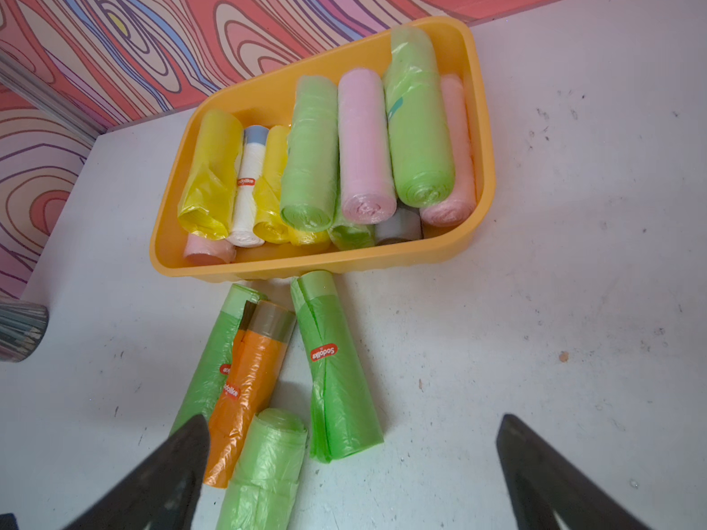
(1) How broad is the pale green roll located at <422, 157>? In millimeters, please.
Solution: 48 mm
